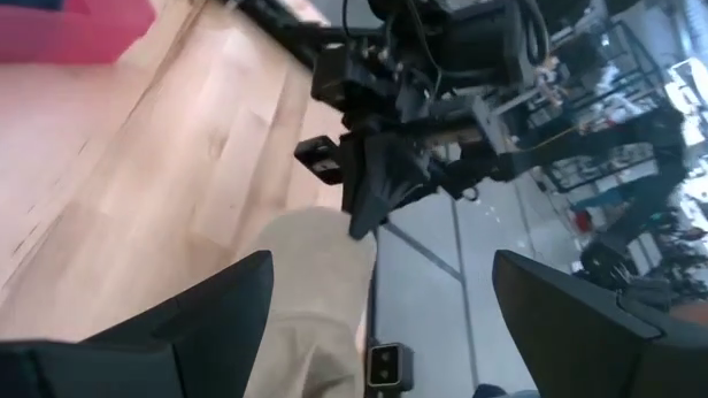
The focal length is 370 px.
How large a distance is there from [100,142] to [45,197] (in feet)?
0.219

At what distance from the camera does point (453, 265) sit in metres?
2.634

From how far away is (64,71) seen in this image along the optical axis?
1.043ft

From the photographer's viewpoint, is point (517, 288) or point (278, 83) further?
point (278, 83)

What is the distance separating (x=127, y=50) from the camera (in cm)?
37.2

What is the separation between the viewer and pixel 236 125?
1.447ft

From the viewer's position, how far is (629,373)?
0.199ft

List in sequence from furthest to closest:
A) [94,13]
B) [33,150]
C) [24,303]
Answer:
[94,13] → [33,150] → [24,303]

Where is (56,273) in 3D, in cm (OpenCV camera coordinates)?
(-20.9, 5.2, 25.6)

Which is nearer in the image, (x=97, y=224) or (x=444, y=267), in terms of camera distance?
(x=97, y=224)

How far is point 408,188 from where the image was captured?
0.299 meters

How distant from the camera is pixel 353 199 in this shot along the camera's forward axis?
0.937 feet

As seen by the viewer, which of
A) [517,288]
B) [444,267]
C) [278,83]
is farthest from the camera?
[444,267]

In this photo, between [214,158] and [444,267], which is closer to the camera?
[214,158]

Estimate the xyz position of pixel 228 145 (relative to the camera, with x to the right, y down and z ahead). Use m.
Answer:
(-0.142, -0.060, 0.420)

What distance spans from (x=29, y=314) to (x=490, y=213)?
372.4 centimetres

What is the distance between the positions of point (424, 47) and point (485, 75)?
0.055m

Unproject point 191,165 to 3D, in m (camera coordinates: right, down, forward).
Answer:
(-0.164, -0.034, 0.373)

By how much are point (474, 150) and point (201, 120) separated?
29.1 cm

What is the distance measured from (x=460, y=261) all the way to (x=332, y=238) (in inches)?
103.29

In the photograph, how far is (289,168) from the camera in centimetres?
48.0

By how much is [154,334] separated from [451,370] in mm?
2327

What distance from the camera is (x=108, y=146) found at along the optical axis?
12.55 inches
